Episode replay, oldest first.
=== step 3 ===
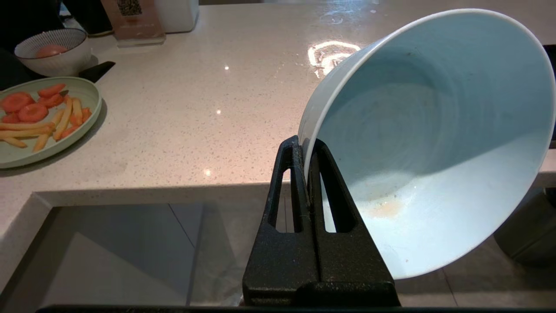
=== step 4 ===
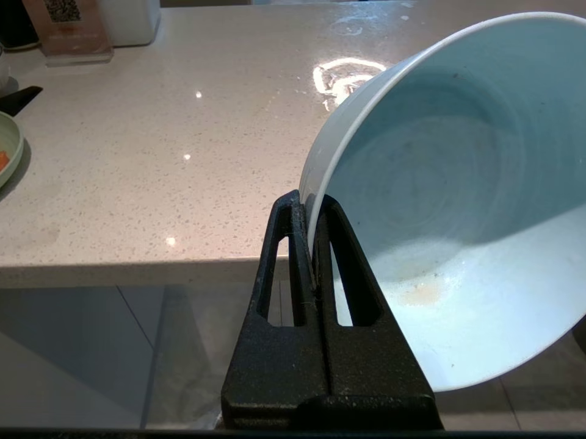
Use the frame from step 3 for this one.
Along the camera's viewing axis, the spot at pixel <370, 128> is 20cm out.
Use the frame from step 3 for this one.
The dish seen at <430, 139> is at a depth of 20cm.
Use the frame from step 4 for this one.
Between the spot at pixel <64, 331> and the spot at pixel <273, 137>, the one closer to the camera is the spot at pixel <273, 137>.
